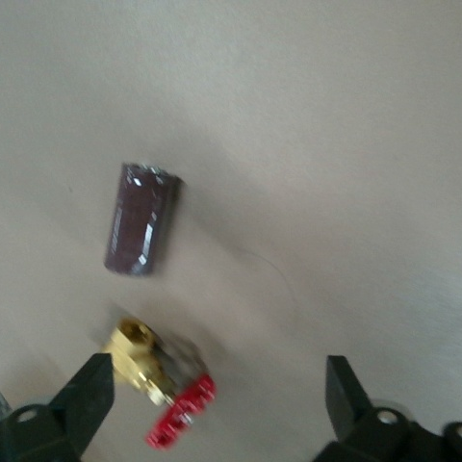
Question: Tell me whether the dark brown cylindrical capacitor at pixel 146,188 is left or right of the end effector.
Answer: Left.

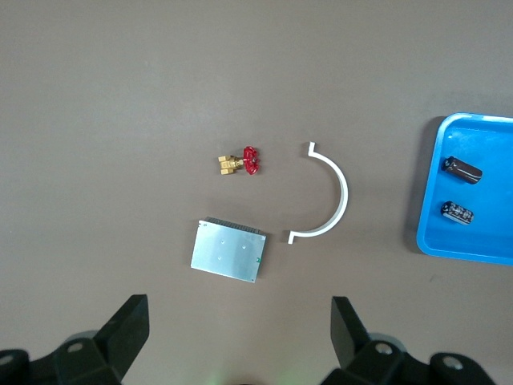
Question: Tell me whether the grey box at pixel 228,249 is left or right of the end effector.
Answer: Left.

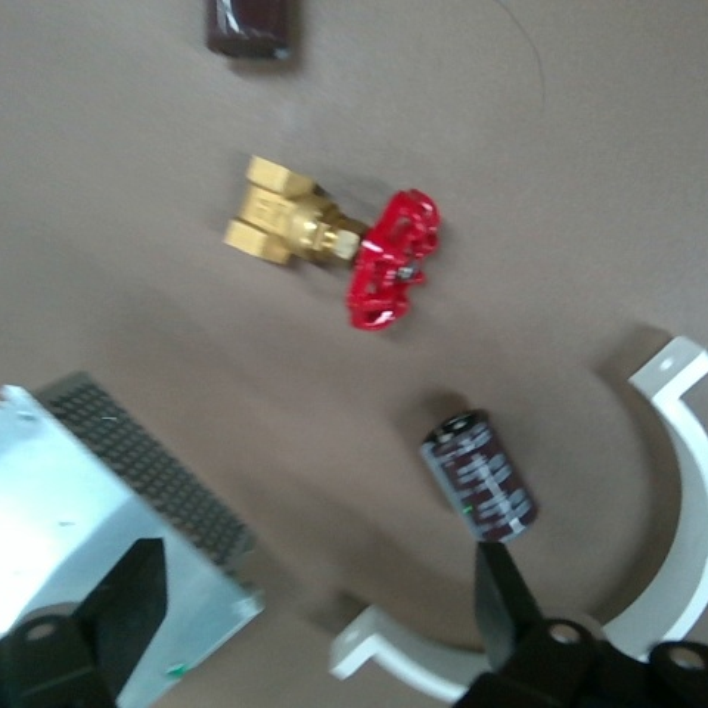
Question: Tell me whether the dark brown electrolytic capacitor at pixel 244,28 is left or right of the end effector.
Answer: Left.

